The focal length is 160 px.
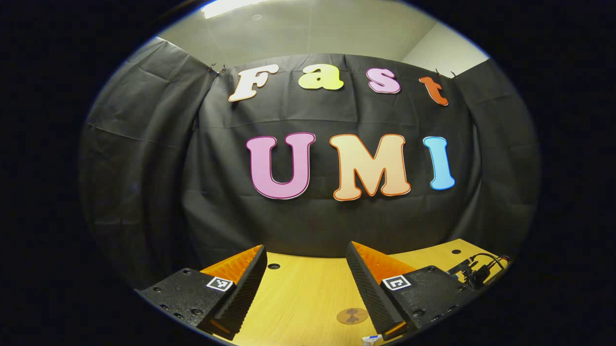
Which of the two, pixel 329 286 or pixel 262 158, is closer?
pixel 329 286

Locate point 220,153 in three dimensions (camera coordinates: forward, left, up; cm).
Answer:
(67.1, 42.0, 11.1)

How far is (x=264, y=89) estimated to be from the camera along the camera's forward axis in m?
0.74

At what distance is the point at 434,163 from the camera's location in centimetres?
55.7

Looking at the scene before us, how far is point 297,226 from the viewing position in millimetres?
616

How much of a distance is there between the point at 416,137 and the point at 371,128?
0.23 meters

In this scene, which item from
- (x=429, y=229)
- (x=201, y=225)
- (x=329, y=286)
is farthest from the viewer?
(x=201, y=225)

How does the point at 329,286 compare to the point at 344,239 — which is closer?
the point at 329,286

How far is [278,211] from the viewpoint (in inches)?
24.51

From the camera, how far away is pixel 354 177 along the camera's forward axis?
605mm

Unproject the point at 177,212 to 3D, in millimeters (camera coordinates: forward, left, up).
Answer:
(600, 704, -238)

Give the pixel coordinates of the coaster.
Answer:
(352, 315)

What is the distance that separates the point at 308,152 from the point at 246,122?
1.186 feet

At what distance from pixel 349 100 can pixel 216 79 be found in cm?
101.1

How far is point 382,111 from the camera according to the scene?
2.077 ft

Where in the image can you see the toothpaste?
[371, 340]

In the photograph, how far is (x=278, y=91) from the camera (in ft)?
2.36

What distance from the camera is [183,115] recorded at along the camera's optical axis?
64.6cm

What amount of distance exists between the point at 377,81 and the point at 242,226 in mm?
1106
